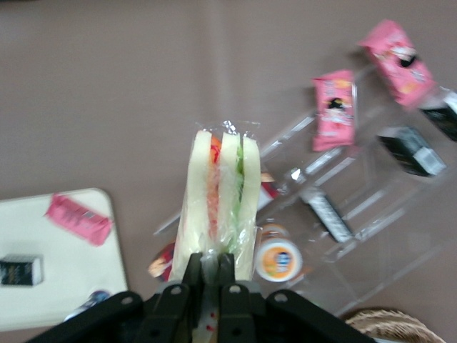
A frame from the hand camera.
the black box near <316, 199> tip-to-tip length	3.4 inches
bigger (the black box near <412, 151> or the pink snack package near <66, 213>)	the pink snack package
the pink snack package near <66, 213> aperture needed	2.0 inches
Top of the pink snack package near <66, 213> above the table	1.5 inches
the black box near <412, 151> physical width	1.7 inches
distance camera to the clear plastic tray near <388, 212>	20.0 inches
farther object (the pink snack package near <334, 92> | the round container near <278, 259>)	the pink snack package
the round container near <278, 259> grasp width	2.2 inches
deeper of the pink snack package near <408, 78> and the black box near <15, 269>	the black box
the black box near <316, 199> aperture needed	1.1 inches
